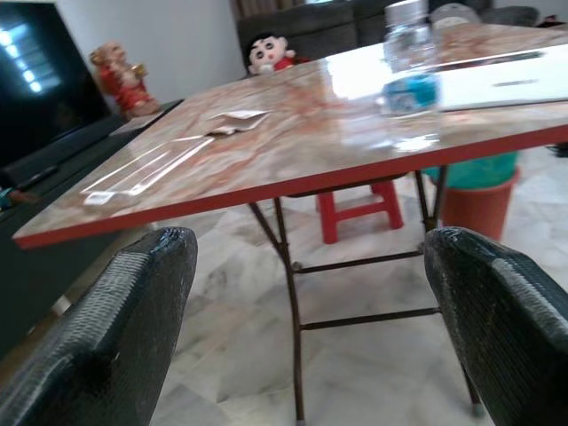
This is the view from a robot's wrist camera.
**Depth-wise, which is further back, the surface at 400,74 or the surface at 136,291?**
the surface at 400,74

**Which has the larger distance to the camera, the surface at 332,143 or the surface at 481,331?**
the surface at 332,143

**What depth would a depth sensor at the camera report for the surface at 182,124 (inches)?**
approximately 30.4 inches

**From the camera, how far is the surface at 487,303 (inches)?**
approximately 2.8 inches

